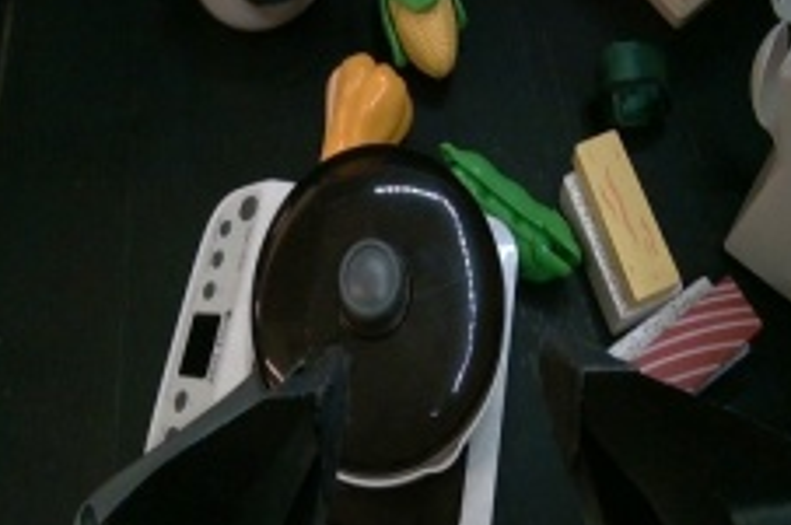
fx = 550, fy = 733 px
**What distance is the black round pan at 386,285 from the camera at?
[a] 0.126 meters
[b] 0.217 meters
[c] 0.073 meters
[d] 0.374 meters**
[b]

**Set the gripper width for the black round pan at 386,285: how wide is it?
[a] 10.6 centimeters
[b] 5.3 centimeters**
[a]

